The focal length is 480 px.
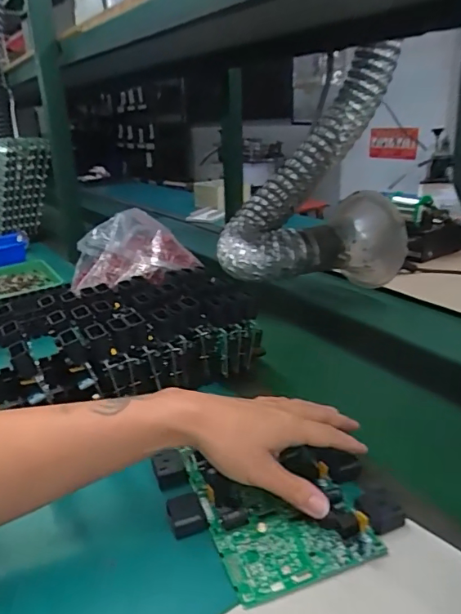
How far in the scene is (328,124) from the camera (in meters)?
0.861

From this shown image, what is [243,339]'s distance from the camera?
1.827ft

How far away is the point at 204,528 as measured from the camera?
39.0cm

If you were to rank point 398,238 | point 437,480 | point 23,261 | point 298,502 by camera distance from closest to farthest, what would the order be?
point 298,502 → point 437,480 → point 398,238 → point 23,261

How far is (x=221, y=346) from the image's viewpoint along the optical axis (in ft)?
1.827

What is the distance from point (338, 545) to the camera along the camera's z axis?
1.196 ft

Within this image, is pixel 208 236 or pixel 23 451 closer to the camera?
pixel 23 451

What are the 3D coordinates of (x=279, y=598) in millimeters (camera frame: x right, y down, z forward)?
(34, 203, 331)

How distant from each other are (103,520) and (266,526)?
0.138 m

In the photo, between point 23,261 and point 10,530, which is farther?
point 23,261

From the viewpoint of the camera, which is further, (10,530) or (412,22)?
(412,22)

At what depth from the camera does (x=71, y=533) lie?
1.289 ft

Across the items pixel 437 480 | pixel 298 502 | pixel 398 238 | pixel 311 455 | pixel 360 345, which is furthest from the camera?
pixel 398 238

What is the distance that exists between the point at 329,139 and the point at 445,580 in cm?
70.9

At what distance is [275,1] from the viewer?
461 millimetres

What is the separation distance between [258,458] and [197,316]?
22.6 centimetres

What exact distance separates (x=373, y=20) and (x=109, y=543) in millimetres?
841

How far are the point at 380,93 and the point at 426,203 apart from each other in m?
0.255

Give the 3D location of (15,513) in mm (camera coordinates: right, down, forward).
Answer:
(-159, 152, 351)

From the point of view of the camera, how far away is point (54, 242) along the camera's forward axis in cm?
136.8

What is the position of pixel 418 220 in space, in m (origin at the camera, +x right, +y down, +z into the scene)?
(0.396, -0.181, 0.999)

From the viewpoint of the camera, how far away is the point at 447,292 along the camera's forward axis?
0.945 meters

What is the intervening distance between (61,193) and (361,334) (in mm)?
957
